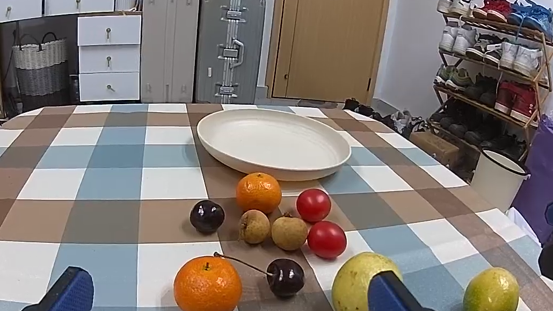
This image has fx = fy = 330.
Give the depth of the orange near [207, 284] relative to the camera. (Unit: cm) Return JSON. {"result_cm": 18.2}
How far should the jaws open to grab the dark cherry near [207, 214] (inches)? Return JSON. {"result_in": 1.1}
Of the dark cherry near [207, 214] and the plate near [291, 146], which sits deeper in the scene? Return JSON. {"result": "plate"}
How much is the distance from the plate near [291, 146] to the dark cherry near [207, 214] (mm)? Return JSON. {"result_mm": 217}
